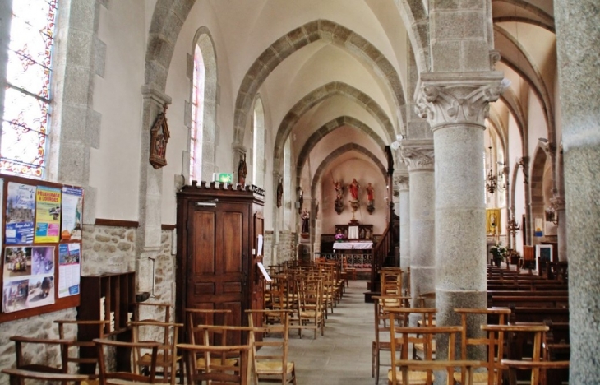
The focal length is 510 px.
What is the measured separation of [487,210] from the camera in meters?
24.1

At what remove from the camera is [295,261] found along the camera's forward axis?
1655cm

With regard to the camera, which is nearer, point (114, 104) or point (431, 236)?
point (114, 104)

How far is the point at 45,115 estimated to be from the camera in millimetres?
5363

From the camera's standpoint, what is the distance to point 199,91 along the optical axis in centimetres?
990

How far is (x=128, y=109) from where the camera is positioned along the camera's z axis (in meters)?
6.51

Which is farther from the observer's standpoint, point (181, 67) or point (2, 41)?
point (181, 67)

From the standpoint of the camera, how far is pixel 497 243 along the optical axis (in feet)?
70.3

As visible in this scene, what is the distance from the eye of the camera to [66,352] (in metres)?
3.69

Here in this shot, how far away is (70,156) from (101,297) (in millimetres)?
1547

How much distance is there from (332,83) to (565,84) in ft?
48.7

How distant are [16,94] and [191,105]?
407 cm

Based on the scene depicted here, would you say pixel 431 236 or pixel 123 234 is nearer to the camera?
pixel 123 234

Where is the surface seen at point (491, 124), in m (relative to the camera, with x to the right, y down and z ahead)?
(8.44, -2.99, 22.34)

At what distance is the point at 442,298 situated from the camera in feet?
16.5

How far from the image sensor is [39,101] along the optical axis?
529 cm

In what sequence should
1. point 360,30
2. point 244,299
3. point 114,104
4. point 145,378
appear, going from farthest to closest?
point 360,30, point 244,299, point 114,104, point 145,378

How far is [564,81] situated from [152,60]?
6.32 meters

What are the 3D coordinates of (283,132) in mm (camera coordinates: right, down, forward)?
(-534, -1914, 16031)

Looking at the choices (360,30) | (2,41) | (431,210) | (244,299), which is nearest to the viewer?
(2,41)

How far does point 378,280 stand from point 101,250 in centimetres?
947

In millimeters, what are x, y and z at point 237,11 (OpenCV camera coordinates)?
(-1314, -3786, 10570)

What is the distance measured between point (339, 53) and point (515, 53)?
5.14 m
